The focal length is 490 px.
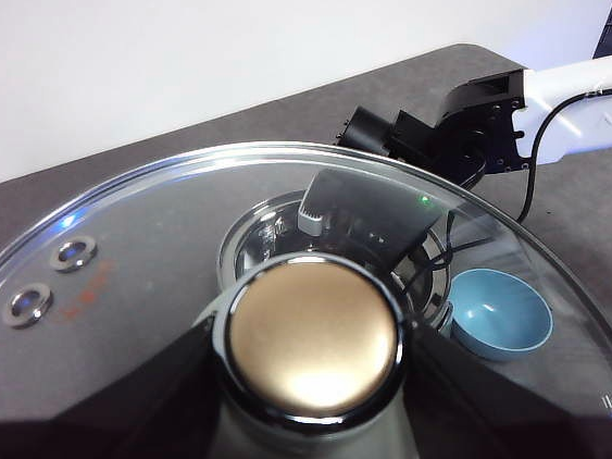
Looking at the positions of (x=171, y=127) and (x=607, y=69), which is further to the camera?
(x=171, y=127)

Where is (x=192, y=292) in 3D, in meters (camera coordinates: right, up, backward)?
(-0.041, -0.022, -0.178)

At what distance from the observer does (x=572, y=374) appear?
0.544ft

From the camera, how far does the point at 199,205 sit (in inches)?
7.92

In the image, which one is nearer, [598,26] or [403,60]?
[403,60]

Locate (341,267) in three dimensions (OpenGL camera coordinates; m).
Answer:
(0.008, -0.009, -0.112)

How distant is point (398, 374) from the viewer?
0.330ft

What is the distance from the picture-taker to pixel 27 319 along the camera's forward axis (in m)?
0.161

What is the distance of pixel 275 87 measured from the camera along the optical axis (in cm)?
100.4

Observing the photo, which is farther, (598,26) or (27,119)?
(598,26)

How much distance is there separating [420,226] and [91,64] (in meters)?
0.720

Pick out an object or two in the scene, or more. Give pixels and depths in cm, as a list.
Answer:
- plate (501,313): 56.1 cm
- lid (140,280): 17.7 cm

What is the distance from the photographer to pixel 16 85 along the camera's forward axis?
73.3 cm

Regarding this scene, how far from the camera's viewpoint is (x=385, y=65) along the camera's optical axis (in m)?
1.133

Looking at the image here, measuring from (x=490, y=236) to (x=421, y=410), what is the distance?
0.118m

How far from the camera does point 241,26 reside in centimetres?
87.8

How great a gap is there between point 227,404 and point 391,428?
39mm

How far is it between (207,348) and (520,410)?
62 mm
